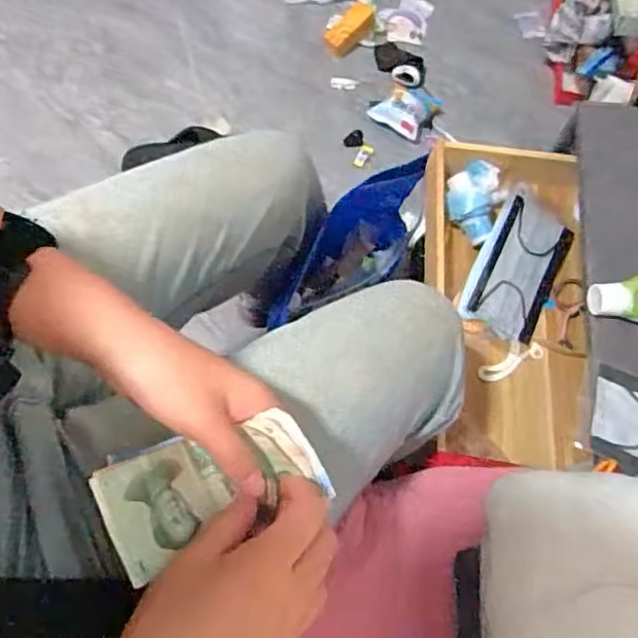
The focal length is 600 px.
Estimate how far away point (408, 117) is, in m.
1.164
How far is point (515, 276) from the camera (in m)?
0.740
